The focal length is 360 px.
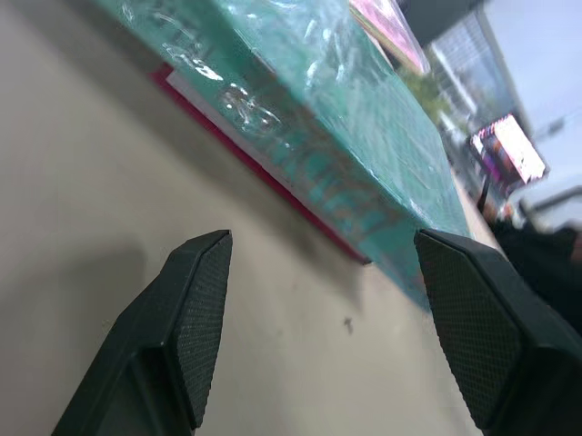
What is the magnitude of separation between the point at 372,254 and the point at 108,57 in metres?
0.137

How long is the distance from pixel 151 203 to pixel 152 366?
71 millimetres

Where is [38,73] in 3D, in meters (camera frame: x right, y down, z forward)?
(-0.078, -0.046, 0.109)

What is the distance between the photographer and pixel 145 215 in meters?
0.114

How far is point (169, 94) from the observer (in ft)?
0.500

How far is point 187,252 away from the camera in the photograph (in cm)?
8.4

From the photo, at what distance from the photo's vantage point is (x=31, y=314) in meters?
0.079

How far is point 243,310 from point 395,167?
92 mm

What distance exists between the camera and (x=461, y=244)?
0.269 ft

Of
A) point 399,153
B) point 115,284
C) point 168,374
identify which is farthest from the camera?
point 399,153

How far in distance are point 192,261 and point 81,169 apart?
0.178ft

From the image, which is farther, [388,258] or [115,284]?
[388,258]

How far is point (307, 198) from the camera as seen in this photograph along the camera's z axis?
0.154 meters

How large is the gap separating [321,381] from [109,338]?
3.84 inches

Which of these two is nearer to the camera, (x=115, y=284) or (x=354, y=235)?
(x=115, y=284)

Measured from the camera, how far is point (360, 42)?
0.222 metres

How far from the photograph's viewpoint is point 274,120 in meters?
0.129

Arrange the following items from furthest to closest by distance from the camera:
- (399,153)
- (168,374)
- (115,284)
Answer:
1. (399,153)
2. (115,284)
3. (168,374)

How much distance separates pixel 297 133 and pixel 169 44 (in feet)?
0.174

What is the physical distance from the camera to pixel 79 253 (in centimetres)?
9.3

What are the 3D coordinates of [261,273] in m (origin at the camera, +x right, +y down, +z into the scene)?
(-0.012, 0.021, 0.143)

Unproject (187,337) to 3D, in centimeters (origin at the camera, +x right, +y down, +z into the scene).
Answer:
(-1.9, 2.1, 6.5)

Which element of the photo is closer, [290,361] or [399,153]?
[290,361]
